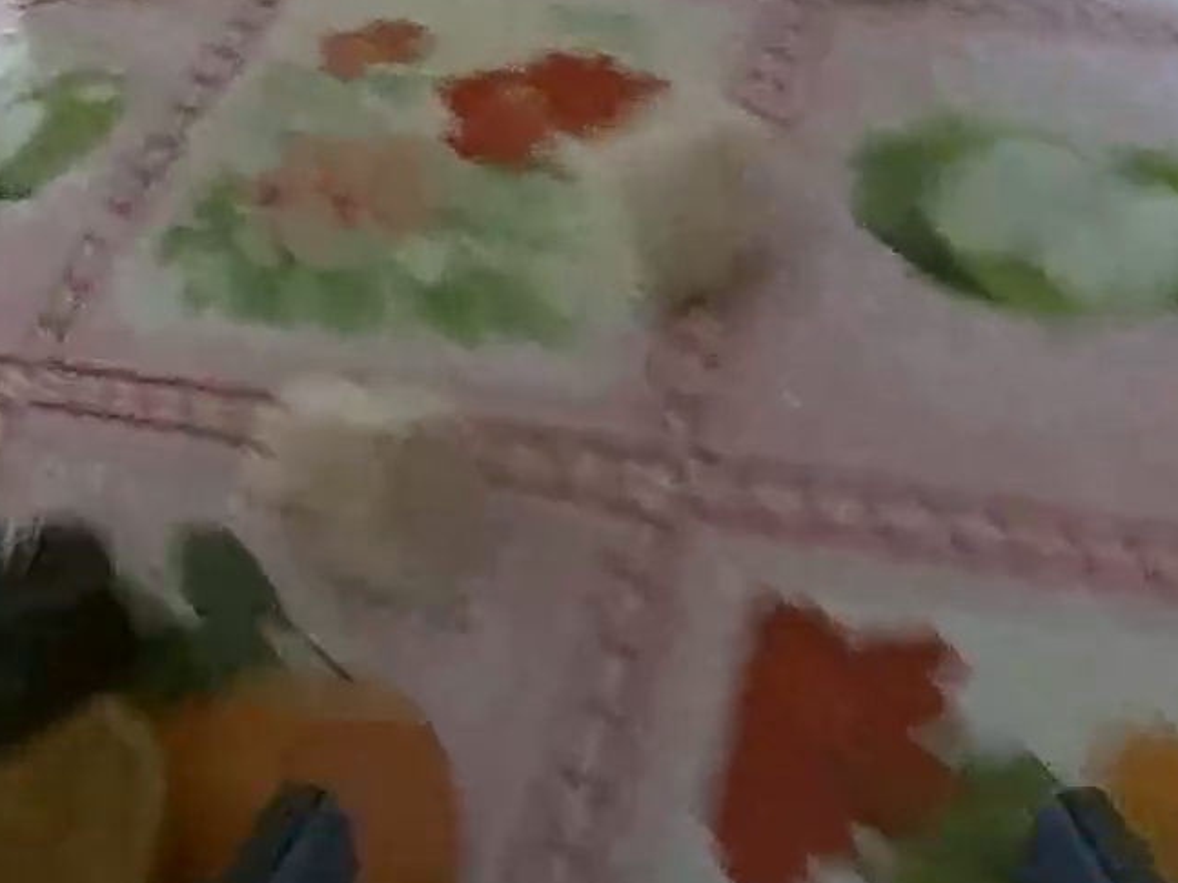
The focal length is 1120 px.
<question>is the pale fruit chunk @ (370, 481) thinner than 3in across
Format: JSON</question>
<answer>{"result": true}</answer>
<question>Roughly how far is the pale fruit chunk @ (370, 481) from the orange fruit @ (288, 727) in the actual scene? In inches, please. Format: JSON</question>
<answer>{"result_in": 1.4}</answer>
